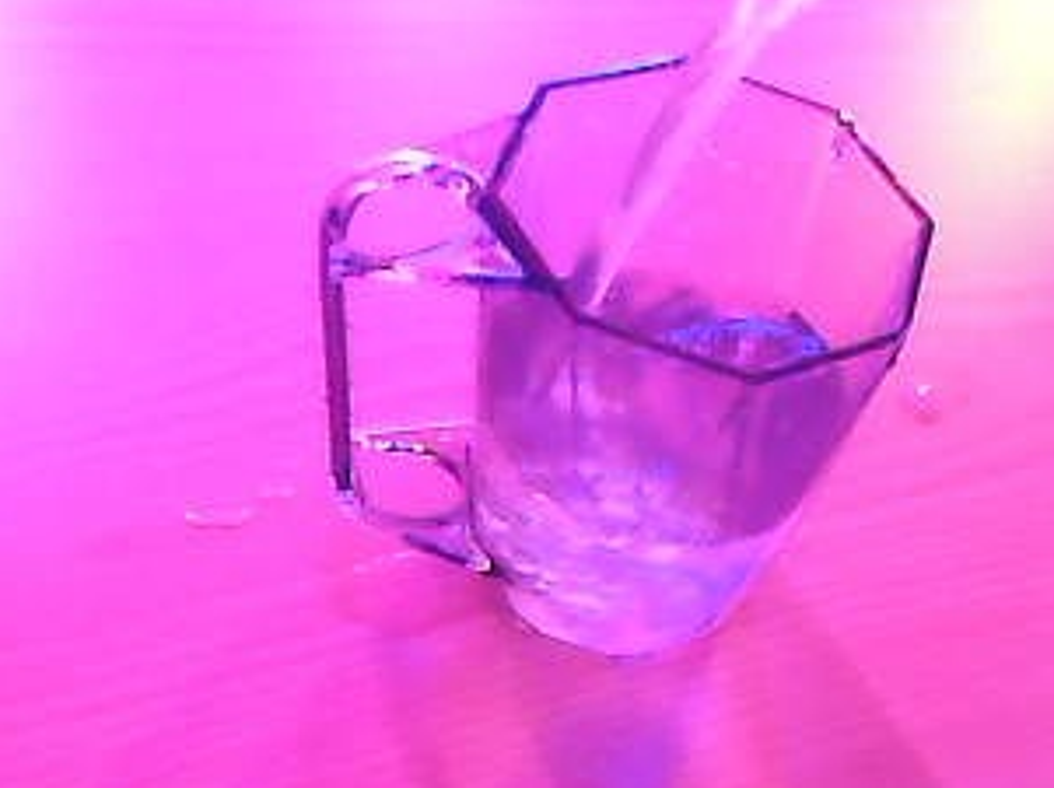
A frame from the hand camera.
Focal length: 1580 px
Q1. Planning a pinch grasp on the mug: how wide is it? Use m.
A1. approximately 0.099 m

Q2. Compute the depth of the mug in camera coordinates. Use m.
A2. approximately 0.270 m

